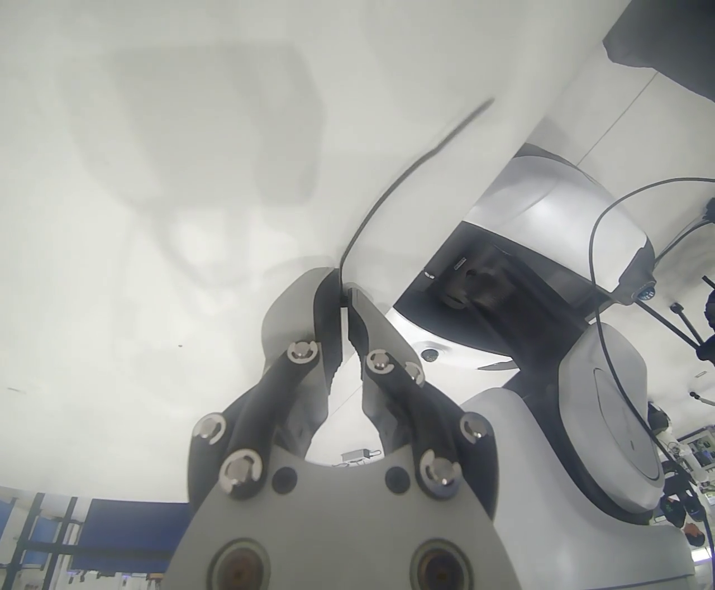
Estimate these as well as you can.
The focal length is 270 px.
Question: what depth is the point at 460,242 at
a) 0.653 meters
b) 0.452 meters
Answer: a) 0.653 meters

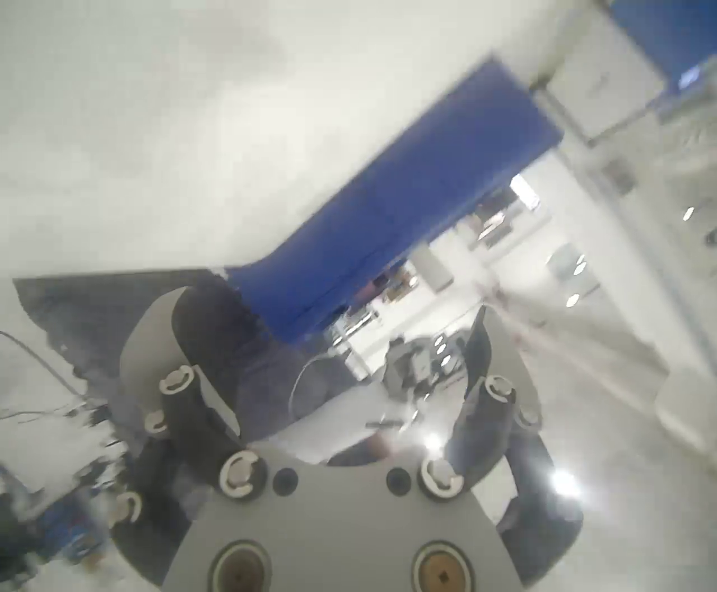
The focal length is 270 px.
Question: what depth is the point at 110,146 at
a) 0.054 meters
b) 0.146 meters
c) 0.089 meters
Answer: b) 0.146 meters

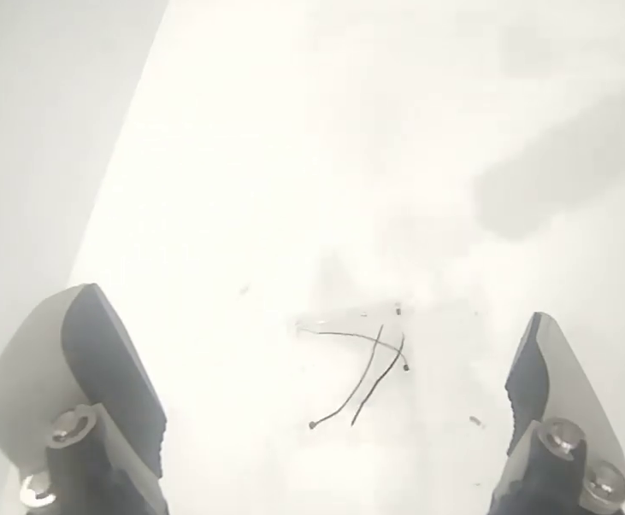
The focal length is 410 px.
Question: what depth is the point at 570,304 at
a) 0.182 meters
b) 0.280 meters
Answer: b) 0.280 meters

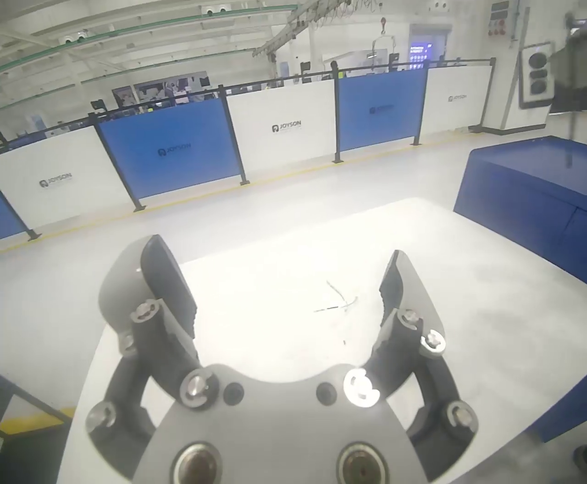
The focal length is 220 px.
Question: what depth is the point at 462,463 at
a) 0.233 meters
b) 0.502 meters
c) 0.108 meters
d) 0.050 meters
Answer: a) 0.233 meters

